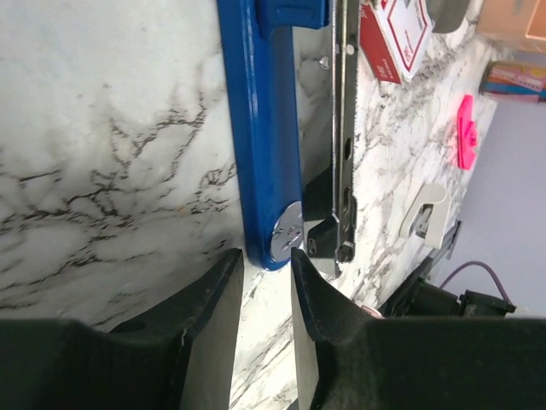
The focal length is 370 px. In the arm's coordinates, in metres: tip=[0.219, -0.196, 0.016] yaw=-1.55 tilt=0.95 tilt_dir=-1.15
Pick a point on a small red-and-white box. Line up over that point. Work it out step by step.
Small red-and-white box: at (397, 25)
Spot straight below the gripper: (260, 254)
Error right in the image ≈ 0.087 m
Error up in the image ≈ 0.078 m
Image right, in the arm's axes = (cos(yaw), sin(yaw)) = (cos(-1.55), sin(-1.55)) = (0.021, -1.000)
Image up, in the arm's axes = (-sin(yaw), cos(yaw)) = (1.000, 0.021)
Move = error right × image right + error up × image up = 0.087 × (0.021, -1.000) + 0.078 × (1.000, 0.021) = (0.080, -0.085) m
Target = tip + move = (0.219, -0.196) + (0.080, -0.085) = (0.299, -0.281) m
Distance to move = √(0.080² + (-0.085)²) = 0.117 m
Lined up before moving (within 0.02 m)? 0.117 ≥ 0.02, so no
